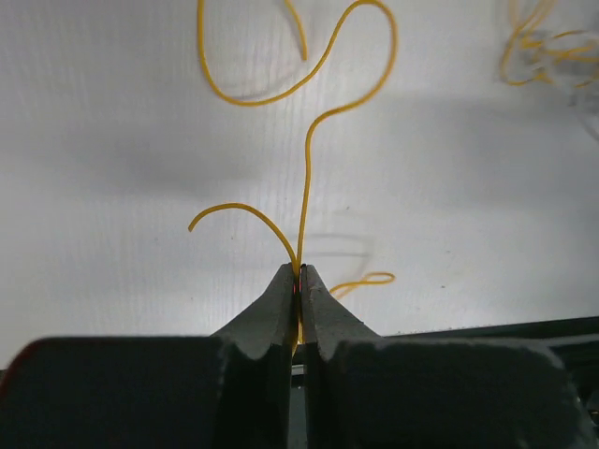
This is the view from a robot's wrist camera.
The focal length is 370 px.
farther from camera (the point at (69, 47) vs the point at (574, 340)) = point at (574, 340)
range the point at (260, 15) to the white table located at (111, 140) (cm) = 8.4
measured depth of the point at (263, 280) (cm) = 21.4
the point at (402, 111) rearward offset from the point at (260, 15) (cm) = 3.4
